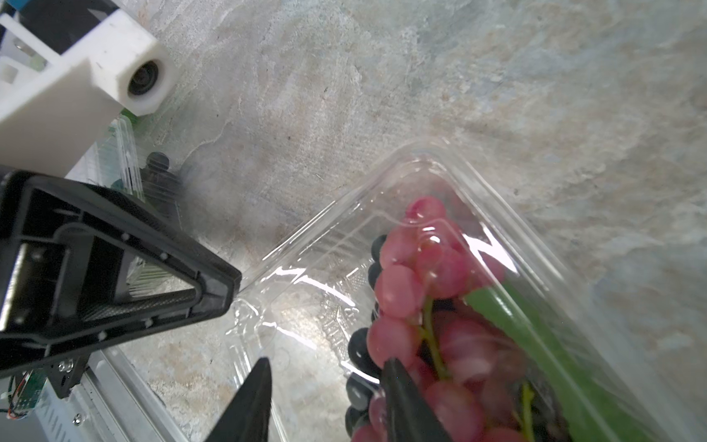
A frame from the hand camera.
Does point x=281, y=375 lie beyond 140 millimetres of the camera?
Yes.

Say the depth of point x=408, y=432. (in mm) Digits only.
71

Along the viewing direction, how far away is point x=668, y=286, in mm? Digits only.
142

